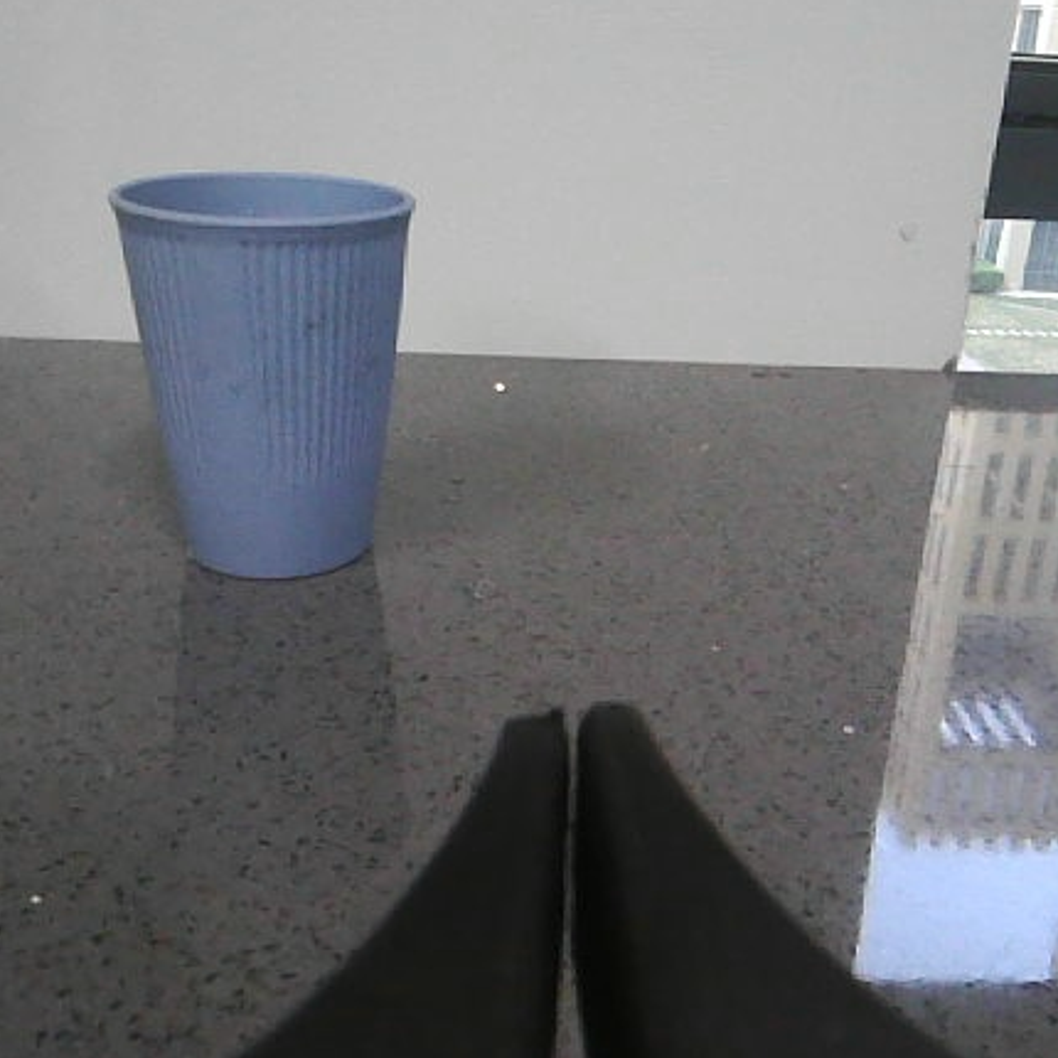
Prompt: Determine the physical width of the light blue ribbed cup.
Response: 0.066 m

Prompt: What does the light blue ribbed cup measure lengthwise?
Response: 0.123 m

